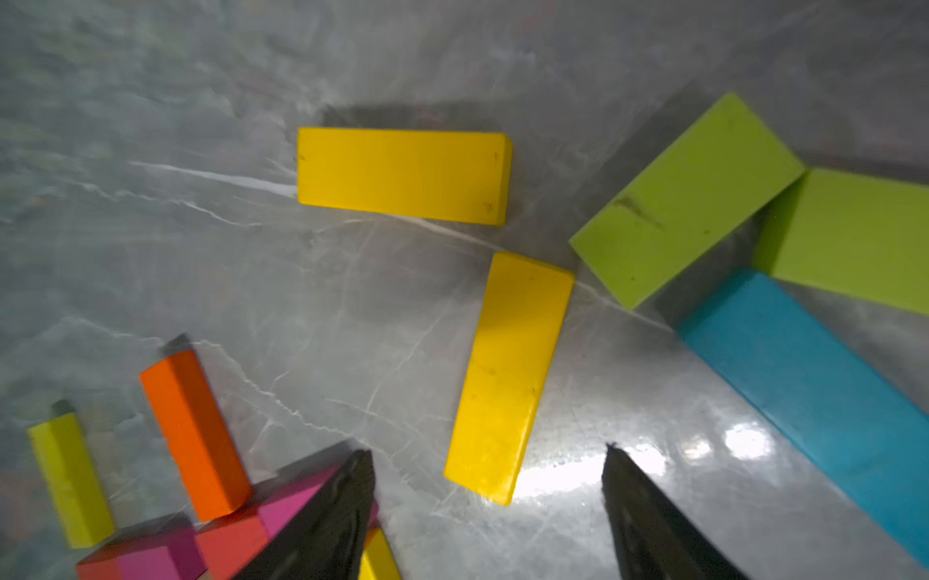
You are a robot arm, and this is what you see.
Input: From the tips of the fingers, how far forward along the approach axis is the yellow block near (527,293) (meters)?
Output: That'd be 0.042 m.
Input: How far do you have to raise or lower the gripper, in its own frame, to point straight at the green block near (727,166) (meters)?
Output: Go 0.074 m up.
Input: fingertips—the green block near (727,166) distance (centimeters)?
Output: It's 11.2 cm.
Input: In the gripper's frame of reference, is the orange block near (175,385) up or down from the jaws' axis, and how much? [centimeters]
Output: It's 4.1 cm down in the gripper's frame.
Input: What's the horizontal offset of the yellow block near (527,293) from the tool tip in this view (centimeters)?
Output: Around 1.8 cm right.
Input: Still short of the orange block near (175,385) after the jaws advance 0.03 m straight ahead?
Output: Yes
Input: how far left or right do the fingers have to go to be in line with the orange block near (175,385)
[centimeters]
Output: 16.9 cm left or so.
